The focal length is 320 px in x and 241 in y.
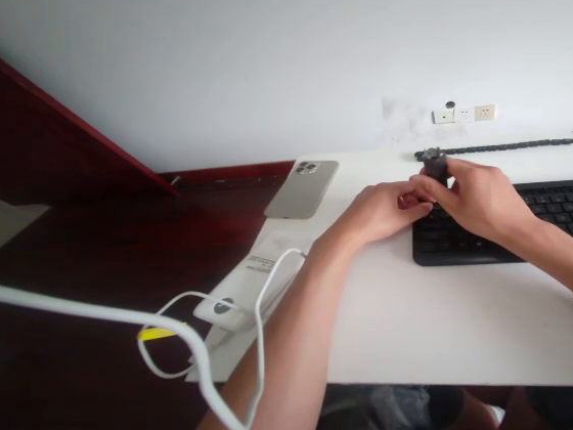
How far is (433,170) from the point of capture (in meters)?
0.293

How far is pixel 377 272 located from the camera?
1.200 feet

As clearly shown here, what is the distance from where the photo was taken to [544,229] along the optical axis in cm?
23.8

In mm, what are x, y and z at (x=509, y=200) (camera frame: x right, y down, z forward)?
(206, -15, 254)

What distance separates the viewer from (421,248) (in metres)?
0.358

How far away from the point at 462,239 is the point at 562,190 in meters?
0.164

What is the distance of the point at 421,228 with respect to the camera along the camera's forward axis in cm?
37.1

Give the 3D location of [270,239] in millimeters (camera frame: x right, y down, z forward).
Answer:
(-16, 41, 458)

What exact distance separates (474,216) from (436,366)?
0.607ft

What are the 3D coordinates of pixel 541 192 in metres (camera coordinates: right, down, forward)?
(0.320, -0.034, 0.329)

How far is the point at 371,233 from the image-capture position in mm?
346

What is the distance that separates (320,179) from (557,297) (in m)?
0.401

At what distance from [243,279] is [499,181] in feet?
1.064

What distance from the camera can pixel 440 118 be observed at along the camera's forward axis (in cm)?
117.2

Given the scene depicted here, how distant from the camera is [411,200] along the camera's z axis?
15.37 inches

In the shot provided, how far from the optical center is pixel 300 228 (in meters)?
0.477

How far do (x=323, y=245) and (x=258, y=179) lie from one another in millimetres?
1683
